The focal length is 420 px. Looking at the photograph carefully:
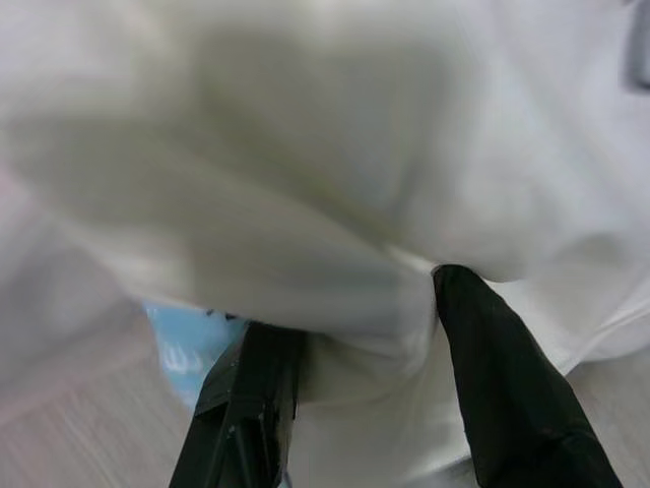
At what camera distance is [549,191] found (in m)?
0.082

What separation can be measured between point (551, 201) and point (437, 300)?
0.100 ft

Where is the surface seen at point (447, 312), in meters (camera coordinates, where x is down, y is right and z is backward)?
(0.013, 0.023, -0.081)

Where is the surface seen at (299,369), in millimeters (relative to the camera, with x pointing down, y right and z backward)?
(23, -6, -79)

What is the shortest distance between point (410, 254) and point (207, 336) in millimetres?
44

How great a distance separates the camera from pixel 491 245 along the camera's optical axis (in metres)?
0.088

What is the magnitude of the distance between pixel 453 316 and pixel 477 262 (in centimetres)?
1.8

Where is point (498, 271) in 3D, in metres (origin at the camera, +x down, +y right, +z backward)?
(0.006, 0.039, -0.097)

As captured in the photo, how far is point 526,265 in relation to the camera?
97 mm

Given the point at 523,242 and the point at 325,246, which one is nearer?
the point at 325,246

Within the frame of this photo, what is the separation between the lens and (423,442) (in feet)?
0.324

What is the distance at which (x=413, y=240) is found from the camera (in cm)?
7.9

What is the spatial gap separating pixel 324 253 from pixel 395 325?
0.024 meters

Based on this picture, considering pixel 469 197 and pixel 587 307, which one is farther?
pixel 587 307

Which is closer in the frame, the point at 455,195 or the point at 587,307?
the point at 455,195

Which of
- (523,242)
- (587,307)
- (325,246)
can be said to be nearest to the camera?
(325,246)

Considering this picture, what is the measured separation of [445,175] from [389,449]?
0.226 feet

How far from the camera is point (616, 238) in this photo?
8.8 cm

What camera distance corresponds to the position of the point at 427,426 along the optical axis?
0.316ft

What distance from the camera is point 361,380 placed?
0.090m

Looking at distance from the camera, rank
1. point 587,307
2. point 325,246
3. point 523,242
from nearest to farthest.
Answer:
point 325,246 < point 523,242 < point 587,307

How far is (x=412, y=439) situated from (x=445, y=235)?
2.02 inches

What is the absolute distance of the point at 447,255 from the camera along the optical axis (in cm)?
8.4
